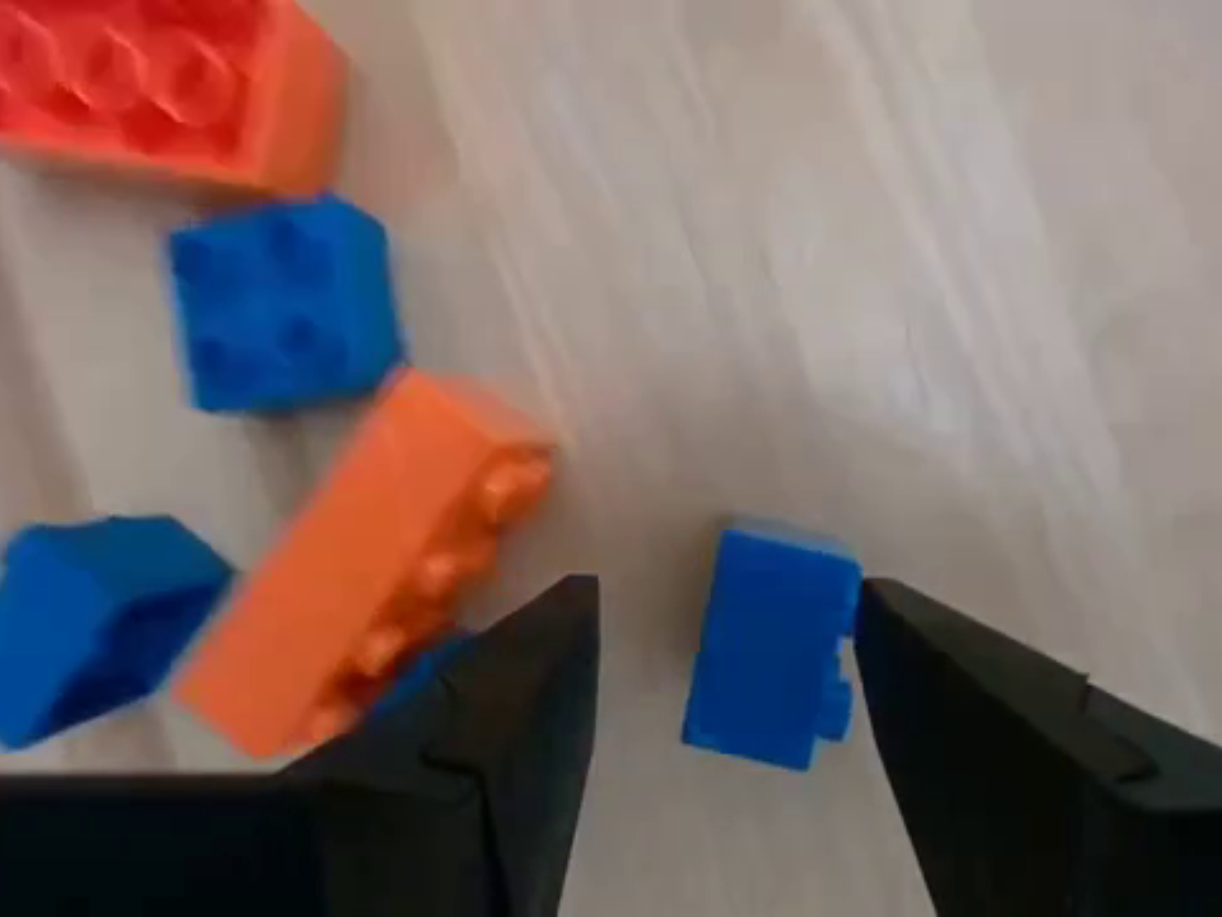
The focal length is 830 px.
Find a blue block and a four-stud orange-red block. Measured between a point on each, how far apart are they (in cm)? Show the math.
Blue block: pixel (283, 278), depth ≈ 13.8 cm
Four-stud orange-red block: pixel (339, 607), depth ≈ 12.6 cm
Difference across the image ≈ 5.5 cm
Depth difference = 13.8 - 12.6 = 1.2 cm
Distance = √(difference across the image² + depth difference²) = √(5.5² + 1.2²) = 5.6 cm
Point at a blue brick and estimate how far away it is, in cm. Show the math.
Location: (770, 699)
Edges: (704, 630), (837, 656)
Size in pixels = √((837 - 704)² + (656 - 630)²) = 136 px
Physical size ≈ 2.0 cm
Distance = focal length · physical size / size in pixels = 830 · 2.0 / 136 = 12.2 cm
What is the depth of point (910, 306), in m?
0.146
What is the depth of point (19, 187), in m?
0.162
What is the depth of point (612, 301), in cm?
15.2
